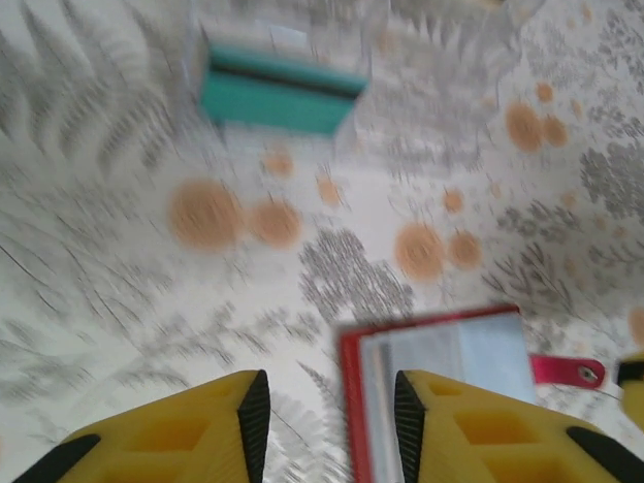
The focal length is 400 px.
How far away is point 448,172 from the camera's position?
30.8 centimetres

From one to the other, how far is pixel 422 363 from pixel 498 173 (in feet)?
0.575

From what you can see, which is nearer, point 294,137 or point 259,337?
point 259,337

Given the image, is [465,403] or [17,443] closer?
[465,403]

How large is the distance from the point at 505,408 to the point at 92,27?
263 millimetres

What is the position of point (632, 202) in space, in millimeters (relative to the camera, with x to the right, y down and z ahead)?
(318, -40, 406)

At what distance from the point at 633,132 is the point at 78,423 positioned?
554 mm

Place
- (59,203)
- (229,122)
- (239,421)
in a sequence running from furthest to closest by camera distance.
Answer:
(229,122)
(59,203)
(239,421)

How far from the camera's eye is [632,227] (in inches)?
15.66

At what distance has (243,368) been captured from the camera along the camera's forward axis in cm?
21.9

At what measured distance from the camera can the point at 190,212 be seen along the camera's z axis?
0.223 m

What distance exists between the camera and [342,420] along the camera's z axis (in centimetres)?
23.6

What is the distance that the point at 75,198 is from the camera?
200 millimetres

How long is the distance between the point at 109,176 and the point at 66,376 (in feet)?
0.326

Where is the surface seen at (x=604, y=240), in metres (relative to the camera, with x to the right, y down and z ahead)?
(0.267, 0.000, 0.374)

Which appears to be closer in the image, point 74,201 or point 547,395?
point 74,201

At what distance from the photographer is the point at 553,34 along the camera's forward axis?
15.89 inches

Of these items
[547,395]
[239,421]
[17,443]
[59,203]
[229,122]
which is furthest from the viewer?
[547,395]

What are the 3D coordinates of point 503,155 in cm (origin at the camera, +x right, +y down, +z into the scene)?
(15.3, -7.3, 33.8)

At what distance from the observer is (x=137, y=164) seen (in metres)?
0.216

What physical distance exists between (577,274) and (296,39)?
30.4 cm

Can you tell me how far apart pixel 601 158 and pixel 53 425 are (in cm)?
48.6

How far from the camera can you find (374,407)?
0.236 metres
